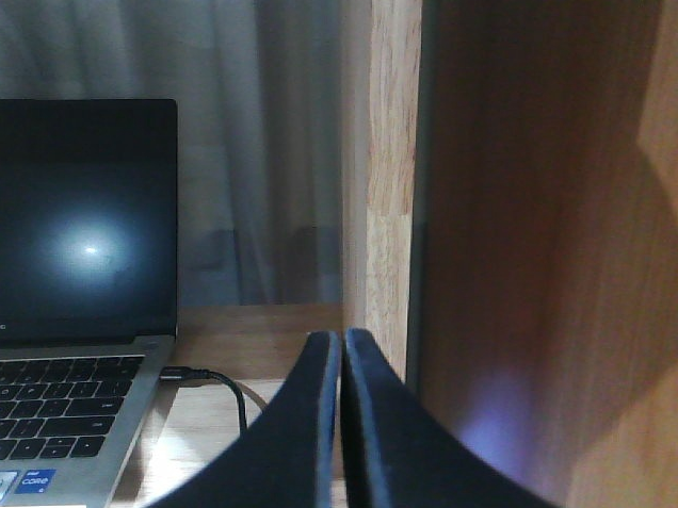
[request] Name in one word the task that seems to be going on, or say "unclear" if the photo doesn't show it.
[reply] Unclear
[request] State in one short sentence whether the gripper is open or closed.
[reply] The gripper looks closed or almost closed, with only a thin gap between its fingertips.
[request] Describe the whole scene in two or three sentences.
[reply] An open silver laptop with a dark screen sits on a wooden surface at the left, with a black cable plugged into its side. Grey curtain-like fabric hangs behind it, and a pale wooden upright and a large brown wooden surface fill the right side. Two dark gripper fingers reach up from the bottom of the view.
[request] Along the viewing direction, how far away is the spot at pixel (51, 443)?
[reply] Around 14.1 inches.
